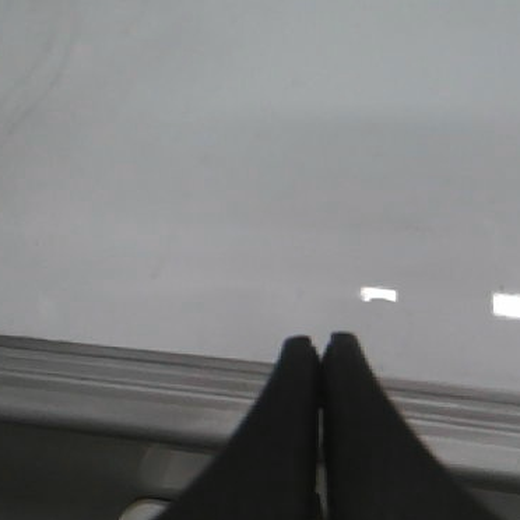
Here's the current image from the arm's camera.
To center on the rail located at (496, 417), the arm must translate right.
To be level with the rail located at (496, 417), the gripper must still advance 30mm.
